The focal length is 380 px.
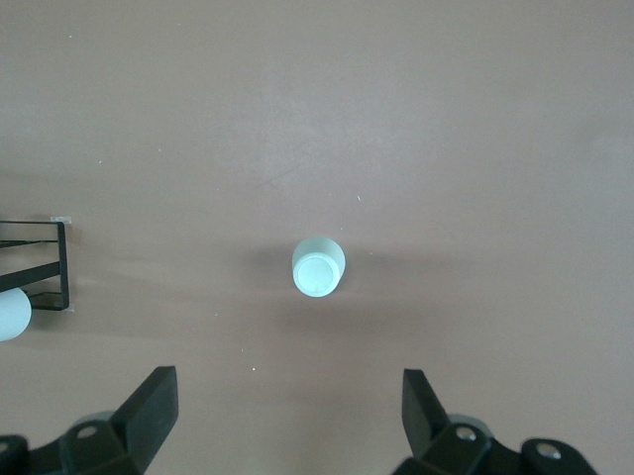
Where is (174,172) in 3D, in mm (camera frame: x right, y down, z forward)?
(-204, -94, 539)

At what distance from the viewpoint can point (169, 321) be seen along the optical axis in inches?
22.44

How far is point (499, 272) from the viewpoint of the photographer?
0.540 metres

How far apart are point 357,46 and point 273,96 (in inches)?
5.06

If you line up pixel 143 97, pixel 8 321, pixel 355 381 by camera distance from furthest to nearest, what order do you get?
pixel 355 381, pixel 143 97, pixel 8 321

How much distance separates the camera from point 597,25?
1.608 ft

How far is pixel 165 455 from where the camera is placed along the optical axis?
601 mm

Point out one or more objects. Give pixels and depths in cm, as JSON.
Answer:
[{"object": "green cup", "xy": [317, 268], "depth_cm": 46.8}]

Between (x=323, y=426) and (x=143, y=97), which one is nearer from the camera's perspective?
(x=143, y=97)

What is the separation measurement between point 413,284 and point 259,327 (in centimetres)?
23.3

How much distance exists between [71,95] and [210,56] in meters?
0.204

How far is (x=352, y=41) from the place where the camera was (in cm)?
50.4

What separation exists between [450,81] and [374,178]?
6.34 inches

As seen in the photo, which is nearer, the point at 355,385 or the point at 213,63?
the point at 213,63

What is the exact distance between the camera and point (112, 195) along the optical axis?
0.547 meters

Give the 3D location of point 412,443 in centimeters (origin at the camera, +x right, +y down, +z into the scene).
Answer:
(3.2, 7.0, 13.1)

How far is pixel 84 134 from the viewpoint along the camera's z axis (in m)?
0.536

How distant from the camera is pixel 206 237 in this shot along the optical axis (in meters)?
0.550
